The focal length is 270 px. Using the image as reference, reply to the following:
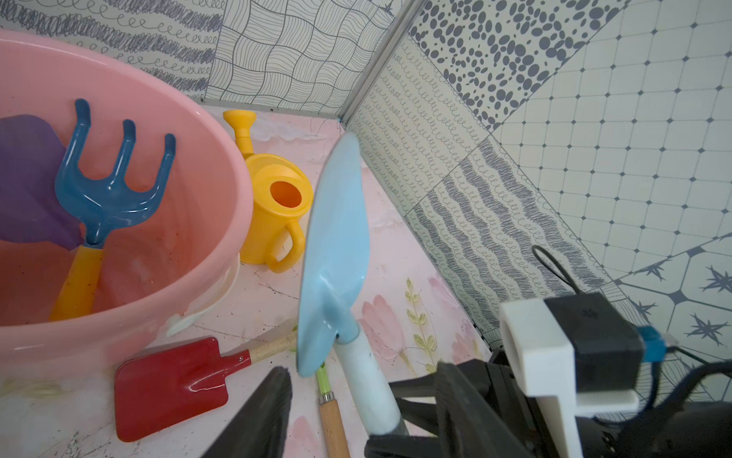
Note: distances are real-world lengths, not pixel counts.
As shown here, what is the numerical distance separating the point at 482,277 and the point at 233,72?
2.272ft

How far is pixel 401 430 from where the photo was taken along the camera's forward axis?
0.165 metres

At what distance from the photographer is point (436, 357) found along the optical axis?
19.99 inches

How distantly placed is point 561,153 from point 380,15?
0.483 meters

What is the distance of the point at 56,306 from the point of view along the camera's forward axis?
0.218 meters

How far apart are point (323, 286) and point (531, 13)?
2.129 ft

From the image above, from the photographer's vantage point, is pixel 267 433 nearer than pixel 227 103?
Yes

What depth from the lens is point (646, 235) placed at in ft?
1.543

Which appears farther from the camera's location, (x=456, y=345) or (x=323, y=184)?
(x=456, y=345)

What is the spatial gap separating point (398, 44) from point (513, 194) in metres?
0.450

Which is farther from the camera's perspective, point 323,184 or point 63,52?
point 63,52

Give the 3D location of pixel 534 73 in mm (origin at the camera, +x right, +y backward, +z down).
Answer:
(326, -524, -282)

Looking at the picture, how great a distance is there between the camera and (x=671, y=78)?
41.7 cm

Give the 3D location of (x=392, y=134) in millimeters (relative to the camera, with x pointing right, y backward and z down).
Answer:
(73, -753, -248)

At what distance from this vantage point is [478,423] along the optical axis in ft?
0.224

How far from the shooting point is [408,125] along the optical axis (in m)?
0.716

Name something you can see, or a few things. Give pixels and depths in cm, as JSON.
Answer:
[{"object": "fork", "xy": [108, 192], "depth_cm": 23.4}]

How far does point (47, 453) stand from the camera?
21.1 cm
